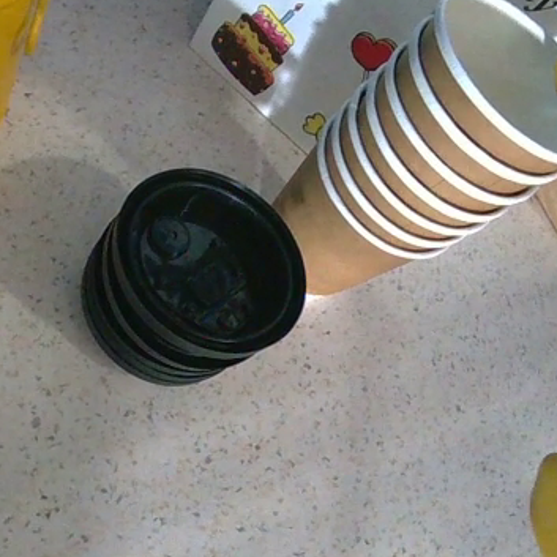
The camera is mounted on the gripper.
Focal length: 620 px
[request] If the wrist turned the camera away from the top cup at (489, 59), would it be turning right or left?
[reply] left
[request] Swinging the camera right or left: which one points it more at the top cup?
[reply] right
